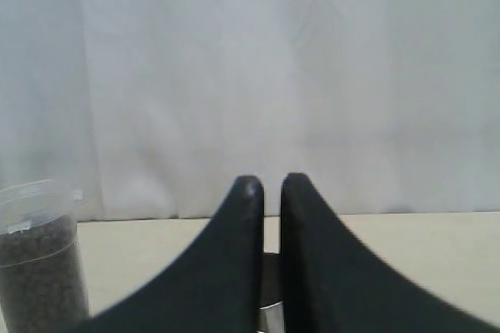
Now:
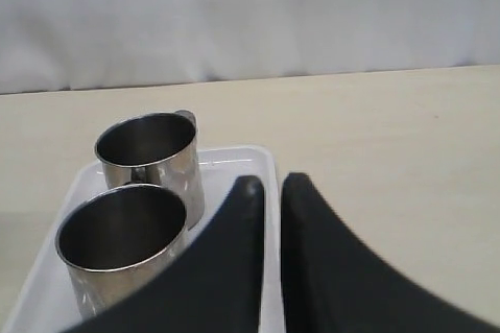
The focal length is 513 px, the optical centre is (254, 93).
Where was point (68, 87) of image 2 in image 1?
[176, 215]
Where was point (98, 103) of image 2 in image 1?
hidden
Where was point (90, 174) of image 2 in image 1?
hidden
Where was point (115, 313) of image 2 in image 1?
on the gripper
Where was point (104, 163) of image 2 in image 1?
hidden
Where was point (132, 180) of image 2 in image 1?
hidden
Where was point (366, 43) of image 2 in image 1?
[474, 181]
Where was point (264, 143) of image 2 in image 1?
hidden
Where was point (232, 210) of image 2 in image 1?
on the gripper
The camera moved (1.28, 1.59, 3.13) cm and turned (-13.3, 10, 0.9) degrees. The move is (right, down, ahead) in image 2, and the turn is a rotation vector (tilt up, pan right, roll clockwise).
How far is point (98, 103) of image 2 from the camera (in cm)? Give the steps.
Match in image 1: hidden, so can't triangulate
Estimated depth: about 68.7 cm
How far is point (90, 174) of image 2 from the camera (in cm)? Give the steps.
Match in image 1: hidden, so can't triangulate
Estimated depth: about 52.1 cm
